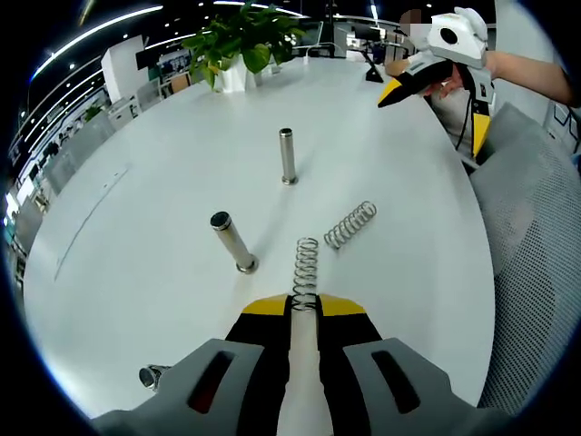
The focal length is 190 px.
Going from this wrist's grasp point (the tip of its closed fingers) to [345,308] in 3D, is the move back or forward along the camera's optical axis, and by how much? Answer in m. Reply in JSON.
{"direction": "back", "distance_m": 0.030}

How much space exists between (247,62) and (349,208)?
18.39 inches

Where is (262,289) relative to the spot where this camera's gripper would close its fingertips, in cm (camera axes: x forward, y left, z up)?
(1.3, 2.9, 0.3)

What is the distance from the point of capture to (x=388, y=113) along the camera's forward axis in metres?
0.334

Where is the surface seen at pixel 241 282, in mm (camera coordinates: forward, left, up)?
(132, 43, -52)

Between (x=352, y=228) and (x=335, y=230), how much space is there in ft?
0.048

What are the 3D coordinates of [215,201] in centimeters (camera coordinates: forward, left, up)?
(18.8, 8.7, 1.2)

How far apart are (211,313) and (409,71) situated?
0.343 m

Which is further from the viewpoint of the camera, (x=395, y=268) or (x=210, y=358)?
(x=395, y=268)

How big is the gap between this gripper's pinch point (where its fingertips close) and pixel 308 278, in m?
0.021

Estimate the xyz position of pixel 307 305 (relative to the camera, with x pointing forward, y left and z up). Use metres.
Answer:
(0.119, -0.006, -0.063)

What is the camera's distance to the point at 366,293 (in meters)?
0.122

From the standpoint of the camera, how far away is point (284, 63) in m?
0.993

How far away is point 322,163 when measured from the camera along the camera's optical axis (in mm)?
218

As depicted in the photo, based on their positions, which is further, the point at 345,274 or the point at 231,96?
the point at 231,96

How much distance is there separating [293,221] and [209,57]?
0.555 m

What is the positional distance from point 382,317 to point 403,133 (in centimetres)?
29.4

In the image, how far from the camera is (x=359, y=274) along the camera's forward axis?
132 mm

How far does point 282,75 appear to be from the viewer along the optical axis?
627mm

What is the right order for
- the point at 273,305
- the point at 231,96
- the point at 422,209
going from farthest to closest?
1. the point at 231,96
2. the point at 422,209
3. the point at 273,305

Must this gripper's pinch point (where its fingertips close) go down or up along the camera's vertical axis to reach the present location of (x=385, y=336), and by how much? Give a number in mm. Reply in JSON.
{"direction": "down", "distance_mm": 25}

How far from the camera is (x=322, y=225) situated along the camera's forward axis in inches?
6.40

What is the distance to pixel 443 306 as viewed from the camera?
10.5 centimetres

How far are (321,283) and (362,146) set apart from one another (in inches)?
7.64

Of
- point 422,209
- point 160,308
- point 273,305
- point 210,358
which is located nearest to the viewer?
point 210,358

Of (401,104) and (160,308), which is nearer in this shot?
(160,308)

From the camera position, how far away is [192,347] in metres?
0.096
